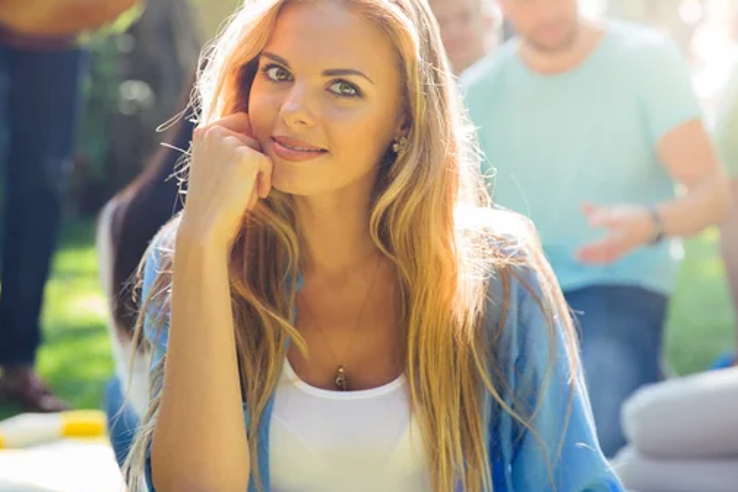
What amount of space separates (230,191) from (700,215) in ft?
5.79

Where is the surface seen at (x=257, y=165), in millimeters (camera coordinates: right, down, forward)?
(-166, -120, 1834)

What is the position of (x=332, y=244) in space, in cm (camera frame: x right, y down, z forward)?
(-6, 0, 204)

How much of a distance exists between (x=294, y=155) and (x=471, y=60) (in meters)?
2.19

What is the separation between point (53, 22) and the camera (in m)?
3.70

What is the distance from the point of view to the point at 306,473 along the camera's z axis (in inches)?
75.1

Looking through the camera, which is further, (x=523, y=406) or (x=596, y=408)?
(x=596, y=408)

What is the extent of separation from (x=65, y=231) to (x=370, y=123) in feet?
19.3

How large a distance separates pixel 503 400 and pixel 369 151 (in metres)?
0.44

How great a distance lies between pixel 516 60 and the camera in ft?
11.9

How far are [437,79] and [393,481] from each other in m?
0.63

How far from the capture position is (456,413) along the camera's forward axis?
1.88m

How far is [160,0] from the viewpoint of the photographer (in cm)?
764

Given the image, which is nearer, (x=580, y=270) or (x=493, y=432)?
(x=493, y=432)

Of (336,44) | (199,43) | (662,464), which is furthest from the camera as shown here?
(199,43)

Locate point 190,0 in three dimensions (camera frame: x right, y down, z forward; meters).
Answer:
(-1.17, -1.61, 8.06)

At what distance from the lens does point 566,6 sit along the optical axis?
11.3 ft

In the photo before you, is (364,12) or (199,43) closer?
(364,12)

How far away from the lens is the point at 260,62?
191cm

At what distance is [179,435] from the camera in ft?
5.91

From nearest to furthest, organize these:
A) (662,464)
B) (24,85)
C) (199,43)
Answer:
1. (662,464)
2. (24,85)
3. (199,43)

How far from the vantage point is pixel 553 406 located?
1.87 metres

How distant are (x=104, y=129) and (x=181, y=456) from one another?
21.1 feet
